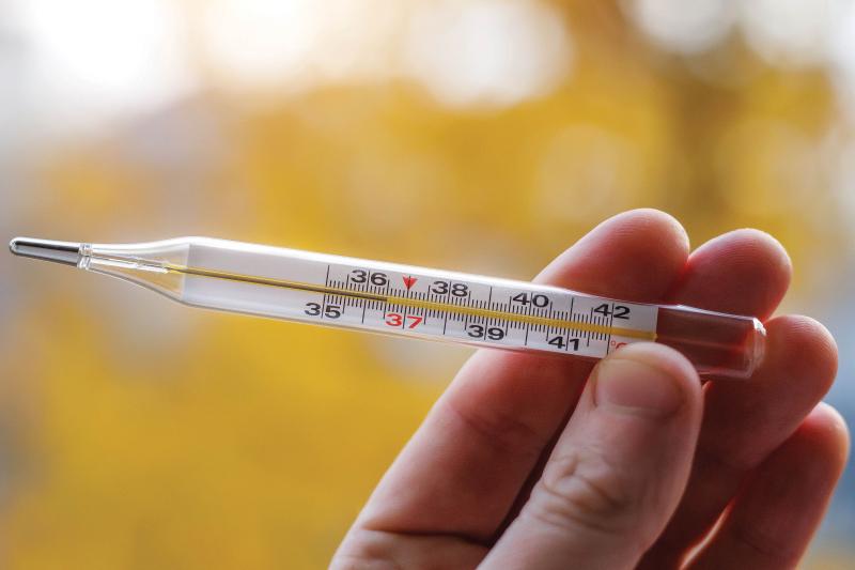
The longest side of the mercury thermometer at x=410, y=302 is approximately 12.3 centimeters.
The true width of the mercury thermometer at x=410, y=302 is 1.1 centimeters.
